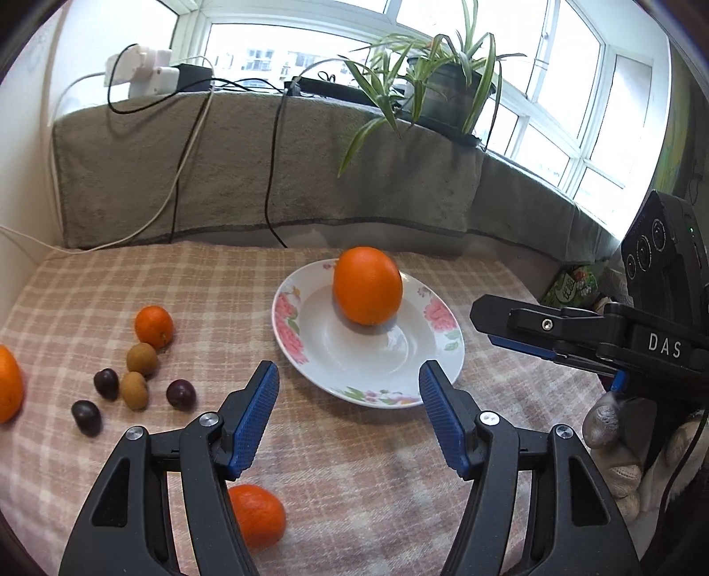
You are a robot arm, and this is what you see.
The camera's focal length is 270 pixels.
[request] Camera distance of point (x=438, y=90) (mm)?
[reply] 295 millimeters.
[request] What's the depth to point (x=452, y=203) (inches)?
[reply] 14.5 inches.
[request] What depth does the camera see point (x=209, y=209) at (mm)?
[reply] 307 millimeters.
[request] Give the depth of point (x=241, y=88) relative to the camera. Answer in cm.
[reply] 24.3 centimeters.
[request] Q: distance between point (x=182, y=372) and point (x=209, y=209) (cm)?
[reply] 21.7 centimeters.
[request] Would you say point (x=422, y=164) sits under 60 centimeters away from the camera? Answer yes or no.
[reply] Yes.
